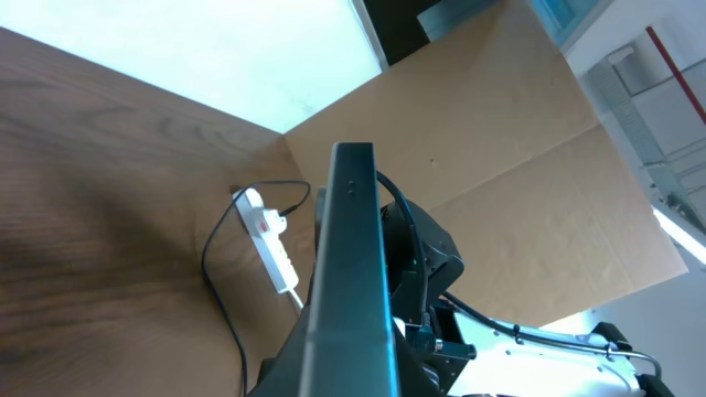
viewer distance to the spot at pixel [382, 40]:
36.8in
estimated depth of the spot at pixel [81, 360]:
12.2in
direct distance the spot at pixel [141, 119]–the spot at pixel [81, 360]:
14.1in
the spot at pixel [82, 76] range from camera:
18.5in
far object the spot at pixel [32, 355] vs the spot at pixel [687, 133]:
The spot at pixel [687, 133]
the spot at pixel [32, 355] to the spot at pixel [82, 76] straight line:
14.1in
depth reading for the spot at pixel [141, 119]:
21.2in
